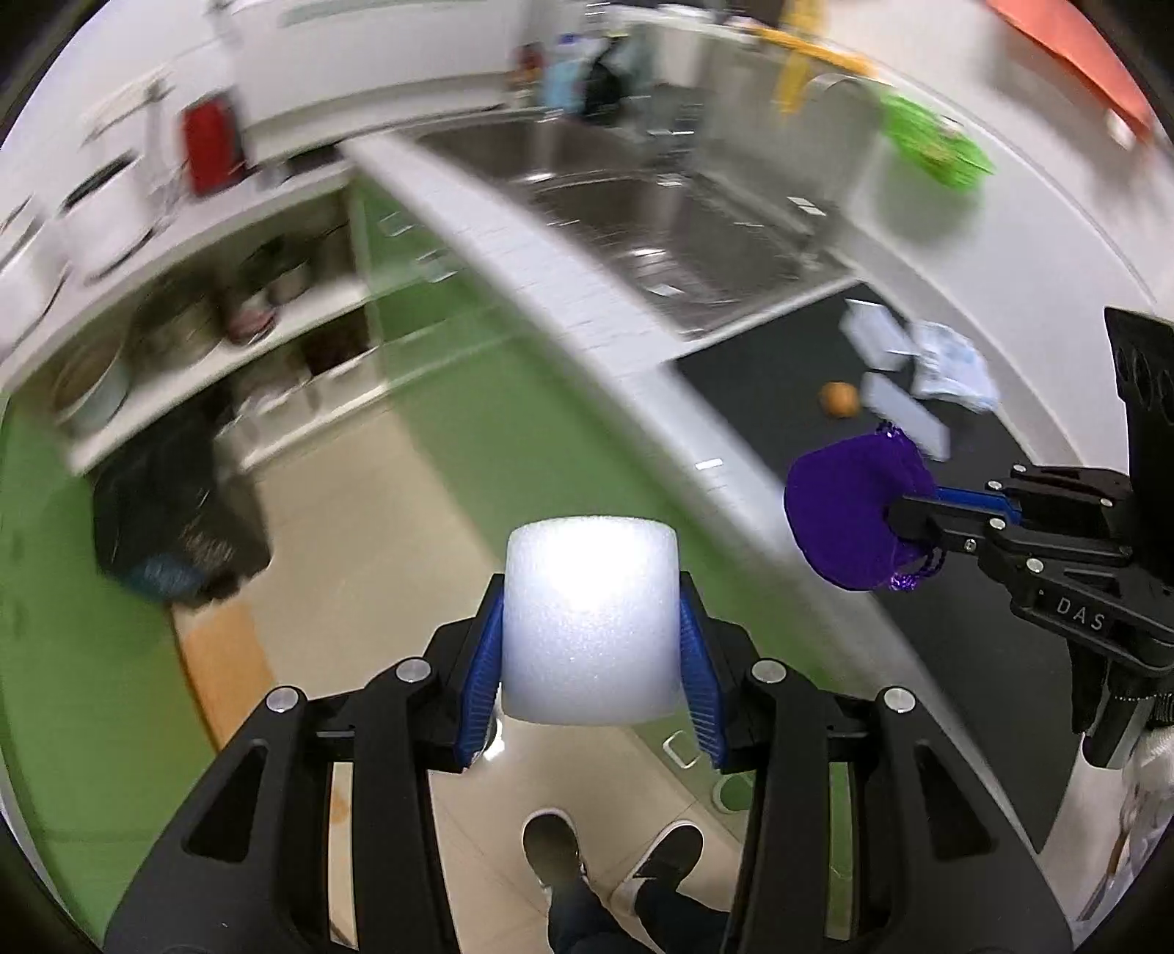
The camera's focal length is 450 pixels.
How wide is the white foam cylinder @ (593, 588) where the fingers would close on it? No need to be exact.
40mm
